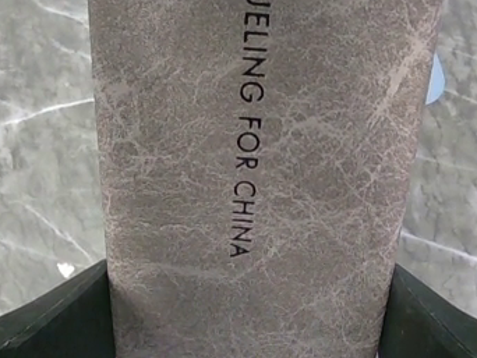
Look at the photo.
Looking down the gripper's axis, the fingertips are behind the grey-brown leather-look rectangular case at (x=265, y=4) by 9 mm.
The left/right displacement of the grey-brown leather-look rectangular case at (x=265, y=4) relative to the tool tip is 5 mm to the right.
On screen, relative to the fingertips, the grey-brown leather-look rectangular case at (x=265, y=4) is higher.
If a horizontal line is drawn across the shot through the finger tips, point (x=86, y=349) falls below it.
